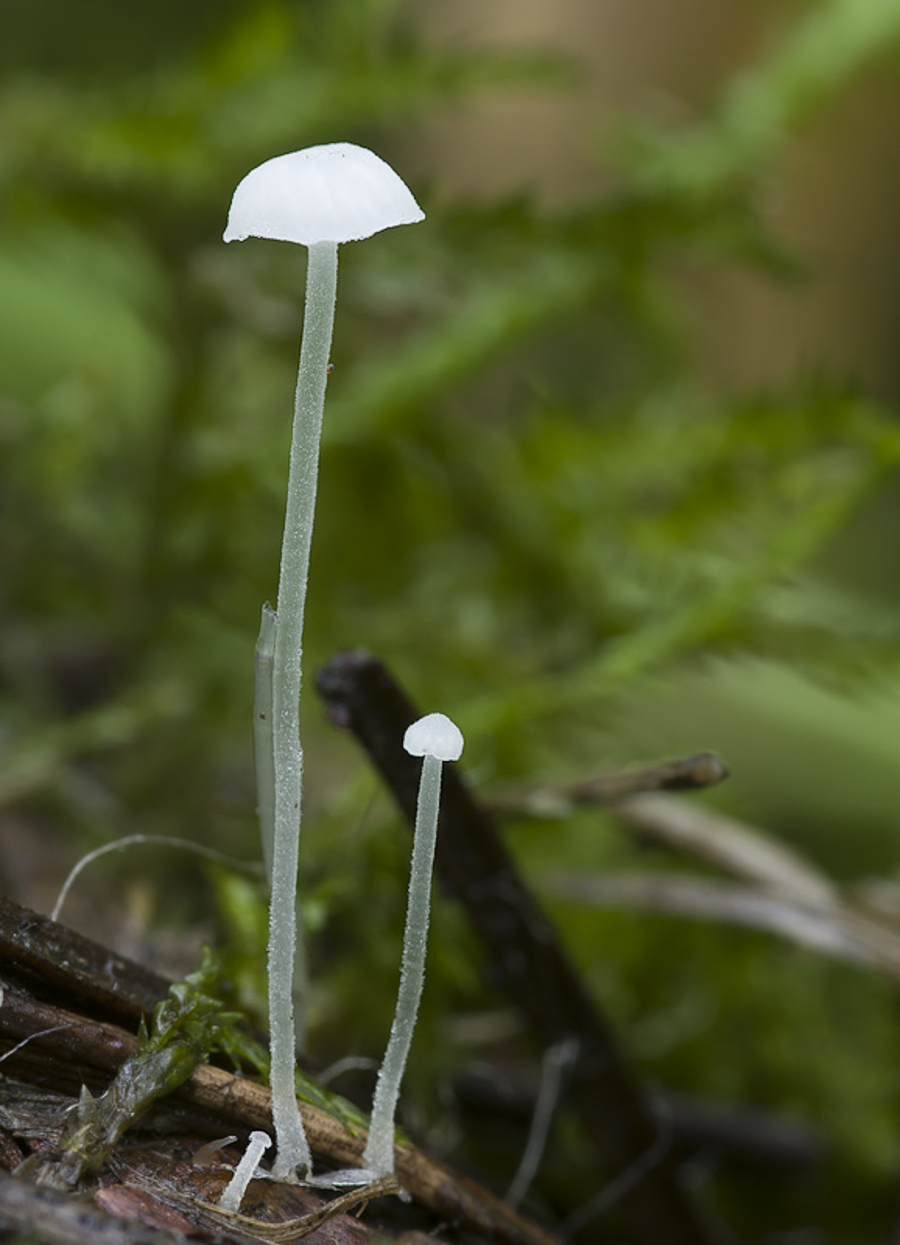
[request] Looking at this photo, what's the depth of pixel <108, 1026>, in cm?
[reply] 4.4 cm.
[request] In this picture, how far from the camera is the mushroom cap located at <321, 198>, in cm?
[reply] 3.8 cm.
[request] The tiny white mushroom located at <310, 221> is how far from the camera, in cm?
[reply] 3.8 cm.
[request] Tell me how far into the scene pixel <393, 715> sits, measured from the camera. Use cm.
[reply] 4.9 cm.
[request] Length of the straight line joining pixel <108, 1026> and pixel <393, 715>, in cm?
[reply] 1.1 cm.
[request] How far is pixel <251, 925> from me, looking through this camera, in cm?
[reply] 5.5 cm.
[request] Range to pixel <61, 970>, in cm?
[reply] 4.3 cm.
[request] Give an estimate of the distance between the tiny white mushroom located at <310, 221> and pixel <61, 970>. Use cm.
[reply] 1.7 cm.
